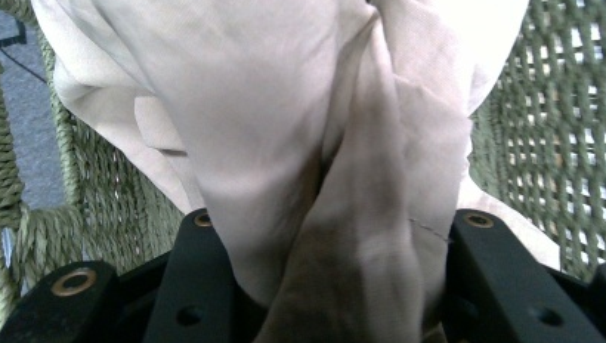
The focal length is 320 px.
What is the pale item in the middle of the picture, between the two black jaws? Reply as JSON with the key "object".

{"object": "cloth"}

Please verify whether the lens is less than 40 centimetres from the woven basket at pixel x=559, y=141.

yes

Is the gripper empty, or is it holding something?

Holding something

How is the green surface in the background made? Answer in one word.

Woven

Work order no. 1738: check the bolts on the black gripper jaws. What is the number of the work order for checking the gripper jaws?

The work order number is 1738.

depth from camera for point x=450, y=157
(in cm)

Close to 7.0 centimetres.

